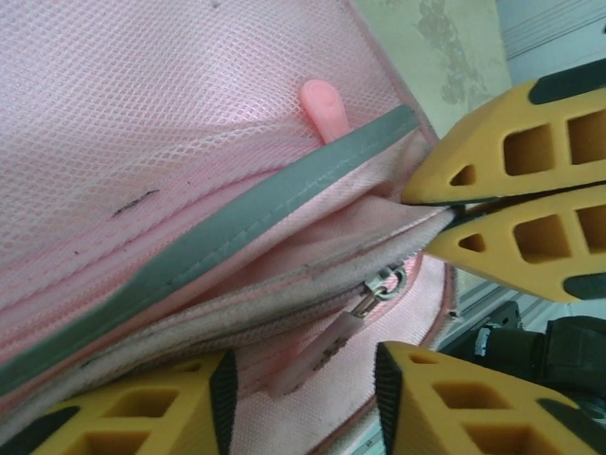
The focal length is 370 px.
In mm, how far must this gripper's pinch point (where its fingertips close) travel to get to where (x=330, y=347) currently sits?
9

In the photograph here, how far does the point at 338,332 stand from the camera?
9.7 cm

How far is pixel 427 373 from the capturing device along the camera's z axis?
0.237ft

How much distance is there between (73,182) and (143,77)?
0.036 m

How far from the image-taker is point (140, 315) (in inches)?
2.92

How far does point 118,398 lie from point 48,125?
0.070m

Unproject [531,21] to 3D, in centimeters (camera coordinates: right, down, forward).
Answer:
(38.6, -33.8, 60.7)

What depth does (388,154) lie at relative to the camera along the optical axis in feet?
0.351

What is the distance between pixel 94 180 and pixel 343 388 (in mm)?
95

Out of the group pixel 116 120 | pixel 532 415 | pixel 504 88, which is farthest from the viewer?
pixel 504 88

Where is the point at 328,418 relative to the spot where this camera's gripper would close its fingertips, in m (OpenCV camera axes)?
(0.008, 0.026, 0.021)

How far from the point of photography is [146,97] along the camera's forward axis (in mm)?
106

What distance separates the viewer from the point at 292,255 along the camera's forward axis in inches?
3.64

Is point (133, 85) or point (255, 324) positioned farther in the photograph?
point (133, 85)

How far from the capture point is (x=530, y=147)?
0.088 m

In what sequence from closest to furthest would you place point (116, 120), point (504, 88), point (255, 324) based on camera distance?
point (255, 324)
point (116, 120)
point (504, 88)

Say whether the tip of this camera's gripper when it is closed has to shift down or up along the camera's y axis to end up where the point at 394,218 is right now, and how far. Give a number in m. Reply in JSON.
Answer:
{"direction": "up", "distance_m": 0.036}

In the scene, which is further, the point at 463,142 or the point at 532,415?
the point at 463,142

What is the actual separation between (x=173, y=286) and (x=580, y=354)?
16.13 inches

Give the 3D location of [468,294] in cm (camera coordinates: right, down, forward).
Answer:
(21.0, 8.6, 45.5)

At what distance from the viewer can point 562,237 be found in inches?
3.35

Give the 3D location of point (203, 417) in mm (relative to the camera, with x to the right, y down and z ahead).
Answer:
(-18, 35, 67)

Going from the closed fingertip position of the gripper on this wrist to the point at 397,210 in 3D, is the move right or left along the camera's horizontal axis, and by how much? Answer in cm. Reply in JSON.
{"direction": "right", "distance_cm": 2.5}

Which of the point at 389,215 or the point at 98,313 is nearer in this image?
the point at 98,313

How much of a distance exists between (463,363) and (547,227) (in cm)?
4.0

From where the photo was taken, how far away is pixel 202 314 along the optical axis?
76 mm

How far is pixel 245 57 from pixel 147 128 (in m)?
0.042
